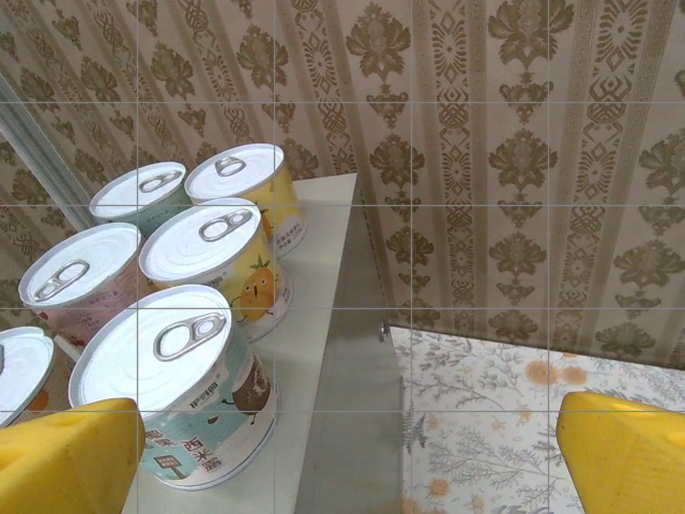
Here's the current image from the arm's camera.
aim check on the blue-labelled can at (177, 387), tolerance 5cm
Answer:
No
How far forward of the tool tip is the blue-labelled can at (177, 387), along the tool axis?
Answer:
5.9cm
